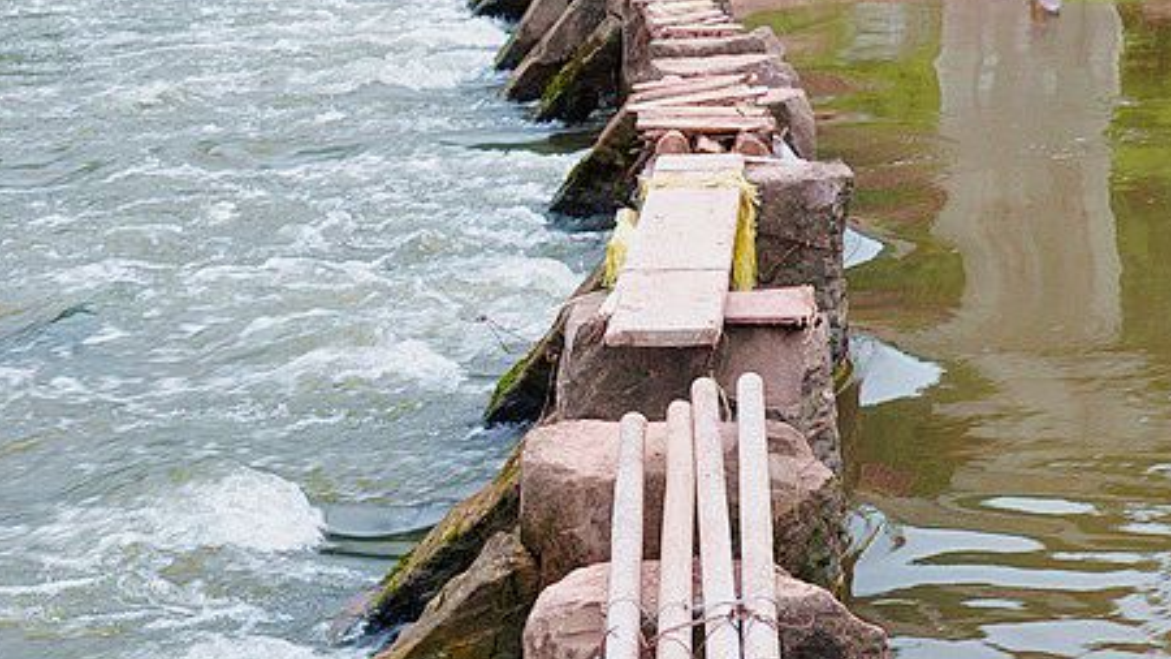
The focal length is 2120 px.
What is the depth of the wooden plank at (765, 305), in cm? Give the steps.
Edge pixels: (723, 314), (819, 311)
Physical size ≈ 23.5 cm
Size in pixels = √((819 - 723)² + (314 - 311)²) = 96 px
Distance from the camera = focal length · physical size / size in pixels = 2120 · 23.5 / 96 = 519.0 cm
